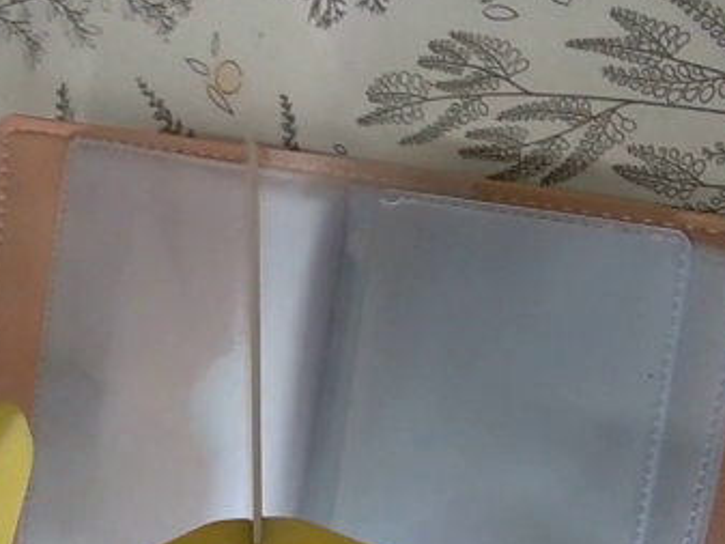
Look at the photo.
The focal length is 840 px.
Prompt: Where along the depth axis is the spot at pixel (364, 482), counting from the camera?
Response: 16.8 centimetres.

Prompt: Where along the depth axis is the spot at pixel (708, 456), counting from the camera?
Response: 13.7 centimetres.

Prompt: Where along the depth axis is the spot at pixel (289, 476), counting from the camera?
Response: 17.1 centimetres.

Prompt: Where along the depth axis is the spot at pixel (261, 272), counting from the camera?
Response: 16.6 centimetres.

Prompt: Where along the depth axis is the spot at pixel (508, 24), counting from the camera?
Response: 14.9 centimetres.

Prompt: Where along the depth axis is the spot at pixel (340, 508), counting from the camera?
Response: 17.1 centimetres.

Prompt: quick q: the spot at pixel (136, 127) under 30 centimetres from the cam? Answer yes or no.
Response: Yes.

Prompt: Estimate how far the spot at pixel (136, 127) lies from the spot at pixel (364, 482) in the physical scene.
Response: 9.7 centimetres.

